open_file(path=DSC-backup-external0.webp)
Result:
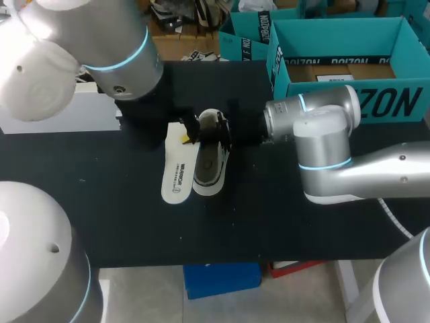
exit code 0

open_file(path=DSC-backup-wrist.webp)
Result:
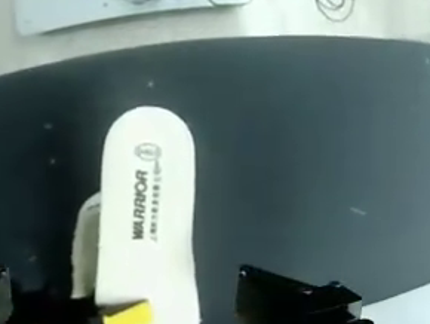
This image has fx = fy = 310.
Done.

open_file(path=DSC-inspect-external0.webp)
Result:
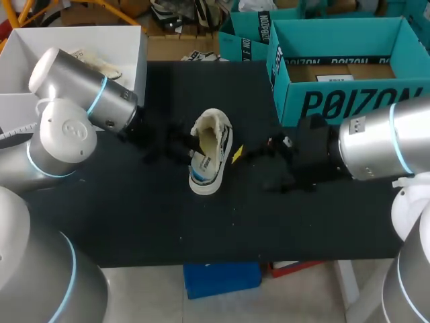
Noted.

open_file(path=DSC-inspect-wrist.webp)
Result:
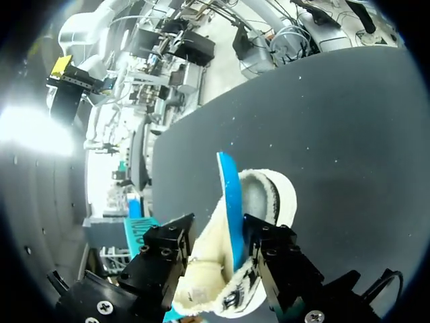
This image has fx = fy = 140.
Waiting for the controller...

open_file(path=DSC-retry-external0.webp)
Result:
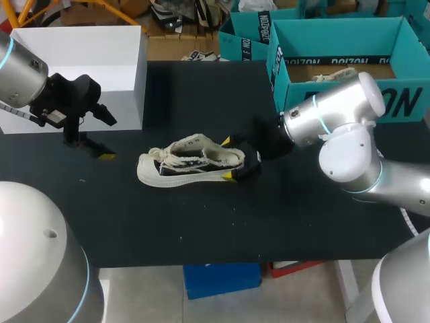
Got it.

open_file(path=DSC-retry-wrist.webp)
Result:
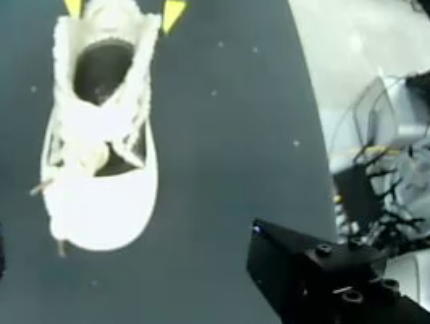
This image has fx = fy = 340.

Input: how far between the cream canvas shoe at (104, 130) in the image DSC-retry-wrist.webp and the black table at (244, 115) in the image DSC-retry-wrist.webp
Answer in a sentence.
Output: The black table at (244, 115) in the image DSC-retry-wrist.webp lies at a distance from the cream canvas shoe at (104, 130) in the image DSC-retry-wrist.webp of about 161 millimeters.
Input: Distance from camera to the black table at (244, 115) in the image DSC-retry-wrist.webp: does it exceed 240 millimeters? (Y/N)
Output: Y
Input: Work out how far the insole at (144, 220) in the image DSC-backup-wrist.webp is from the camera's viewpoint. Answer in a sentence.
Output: The estimated depth of the insole at (144, 220) in the image DSC-backup-wrist.webp from the camera is 218 millimeters.
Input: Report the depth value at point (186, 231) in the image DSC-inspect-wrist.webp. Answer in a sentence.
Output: The scene depth at point (186, 231) in the image DSC-inspect-wrist.webp is 87 millimeters.
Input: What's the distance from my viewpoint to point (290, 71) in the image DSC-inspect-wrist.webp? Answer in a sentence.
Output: From the lens, point (290, 71) in the image DSC-inspect-wrist.webp is about 145 millimeters away.
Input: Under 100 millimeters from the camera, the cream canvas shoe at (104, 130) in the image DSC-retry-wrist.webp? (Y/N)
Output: N
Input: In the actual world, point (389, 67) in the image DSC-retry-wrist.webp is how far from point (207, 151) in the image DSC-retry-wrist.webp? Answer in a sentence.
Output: Between point (389, 67) in the image DSC-retry-wrist.webp and point (207, 151) in the image DSC-retry-wrist.webp, the distance is 1491 millimeters.
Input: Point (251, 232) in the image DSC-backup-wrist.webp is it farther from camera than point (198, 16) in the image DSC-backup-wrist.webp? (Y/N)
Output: N
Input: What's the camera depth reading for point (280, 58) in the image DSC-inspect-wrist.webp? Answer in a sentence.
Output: From the lens, point (280, 58) in the image DSC-inspect-wrist.webp is about 618 millimeters away.
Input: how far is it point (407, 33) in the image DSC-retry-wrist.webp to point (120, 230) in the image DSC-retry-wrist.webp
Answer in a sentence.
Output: Point (407, 33) in the image DSC-retry-wrist.webp and point (120, 230) in the image DSC-retry-wrist.webp are 1952 millimeters apart.
